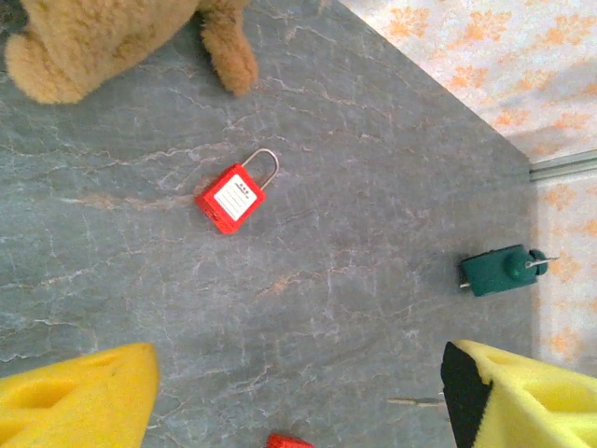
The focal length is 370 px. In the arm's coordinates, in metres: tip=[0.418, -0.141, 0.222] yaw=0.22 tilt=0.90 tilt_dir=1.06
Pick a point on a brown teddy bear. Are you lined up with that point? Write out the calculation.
Brown teddy bear: pixel (112, 37)
Spot straight below the gripper: (111, 317)
Gap right in the image ≈ -0.029 m
Gap up in the image ≈ 0.147 m
Image right, in the arm's axes = (cos(yaw), sin(yaw)) = (cos(0.22), sin(0.22)) = (0.976, 0.218)
Image up, in the arm's axes = (-sin(yaw), cos(yaw)) = (-0.218, 0.976)
Move = gap right × image right + gap up × image up = -0.029 × (0.976, 0.218) + 0.147 × (-0.218, 0.976) = (-0.060, 0.137) m
New position = tip + move = (0.418, -0.141) + (-0.060, 0.137) = (0.358, -0.004) m
Length of the move = √((-0.060)² + 0.137²) = 0.150 m
Lined up (within 0.02 m)? 0.150 ≥ 0.02, so no
